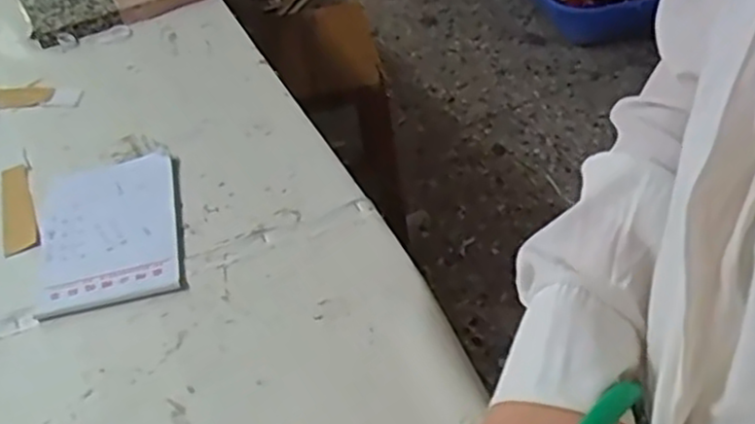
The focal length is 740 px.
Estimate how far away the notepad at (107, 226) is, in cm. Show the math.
Endpoints: (168, 156), (36, 318)
Real size ≈ 23.0 cm
Size in pixels = √((168 − 36)² + (318 − 156)²) = 209 px
Distance from the camera = focal length × real size ÷ size in pixels = 740 × 23.0 ÷ 209 = 81.4 cm
